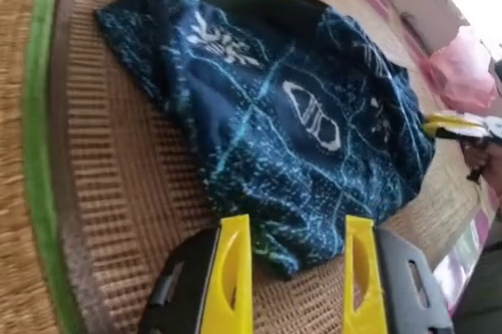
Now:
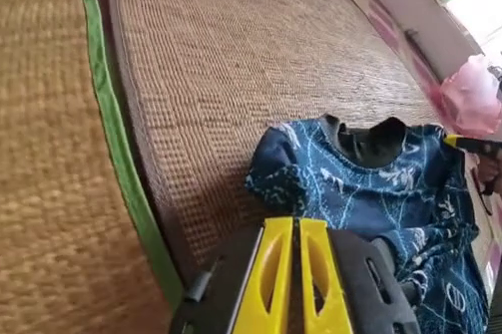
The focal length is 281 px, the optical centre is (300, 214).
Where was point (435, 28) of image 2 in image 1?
[431, 12]
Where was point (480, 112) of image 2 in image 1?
[471, 85]
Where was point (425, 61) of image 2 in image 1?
[418, 40]
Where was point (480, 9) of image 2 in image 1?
[477, 0]
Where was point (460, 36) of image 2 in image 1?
[456, 20]
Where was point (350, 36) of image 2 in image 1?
out of view
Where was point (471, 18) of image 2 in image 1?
[469, 6]
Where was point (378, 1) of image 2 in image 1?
out of view
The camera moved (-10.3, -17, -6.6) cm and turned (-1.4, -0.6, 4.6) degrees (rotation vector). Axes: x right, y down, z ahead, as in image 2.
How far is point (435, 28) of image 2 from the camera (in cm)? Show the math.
Same point in image 1: (431, 12)
Lens distortion: too large to triangulate
Depth ~ 124.1 cm
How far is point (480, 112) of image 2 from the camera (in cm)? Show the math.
Same point in image 1: (471, 85)
Lens distortion: too large to triangulate
Depth ~ 99.8 cm
